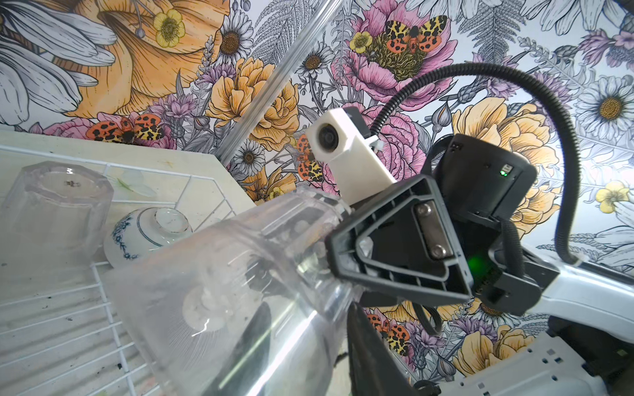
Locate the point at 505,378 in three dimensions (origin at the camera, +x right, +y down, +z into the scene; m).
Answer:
(0.280, 0.251, 0.317)

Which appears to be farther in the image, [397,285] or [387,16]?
[387,16]

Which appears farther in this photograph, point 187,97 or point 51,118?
point 187,97

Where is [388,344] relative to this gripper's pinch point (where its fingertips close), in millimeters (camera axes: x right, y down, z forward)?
(246, 394, 594)

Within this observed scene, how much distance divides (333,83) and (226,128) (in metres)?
0.373

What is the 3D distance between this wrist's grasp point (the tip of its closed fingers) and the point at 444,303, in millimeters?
71

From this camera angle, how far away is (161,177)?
0.495 meters

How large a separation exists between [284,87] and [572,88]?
0.743m

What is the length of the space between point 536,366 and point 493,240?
10.30 inches

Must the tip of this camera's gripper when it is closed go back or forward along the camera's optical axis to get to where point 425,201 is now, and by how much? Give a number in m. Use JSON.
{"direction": "forward", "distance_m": 0.031}

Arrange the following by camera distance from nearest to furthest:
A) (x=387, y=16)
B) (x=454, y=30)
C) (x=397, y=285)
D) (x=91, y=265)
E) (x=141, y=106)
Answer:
(x=397, y=285) < (x=91, y=265) < (x=141, y=106) < (x=454, y=30) < (x=387, y=16)

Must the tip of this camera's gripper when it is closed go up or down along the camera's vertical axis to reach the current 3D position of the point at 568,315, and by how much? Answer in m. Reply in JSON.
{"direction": "down", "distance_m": 0.070}

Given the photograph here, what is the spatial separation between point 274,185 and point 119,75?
468 millimetres

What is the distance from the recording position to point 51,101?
0.365m

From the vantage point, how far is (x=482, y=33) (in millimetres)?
569

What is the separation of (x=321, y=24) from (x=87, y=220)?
72.3 centimetres

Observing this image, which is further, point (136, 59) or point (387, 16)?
point (387, 16)

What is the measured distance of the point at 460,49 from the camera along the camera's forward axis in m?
0.586

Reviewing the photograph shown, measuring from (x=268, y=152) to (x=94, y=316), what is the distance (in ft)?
1.927

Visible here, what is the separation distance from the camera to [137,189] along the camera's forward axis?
16.80 inches

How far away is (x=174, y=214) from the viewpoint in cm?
33.7

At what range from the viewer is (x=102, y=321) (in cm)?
25.8

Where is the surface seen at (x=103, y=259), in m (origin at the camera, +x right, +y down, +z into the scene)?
(-0.279, 0.088, 0.303)

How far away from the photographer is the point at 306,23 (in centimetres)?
66.8

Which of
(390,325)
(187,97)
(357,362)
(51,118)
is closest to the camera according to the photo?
(357,362)

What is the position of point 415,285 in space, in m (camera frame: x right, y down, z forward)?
(0.049, 0.041, 0.102)

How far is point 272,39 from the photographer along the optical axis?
616 mm
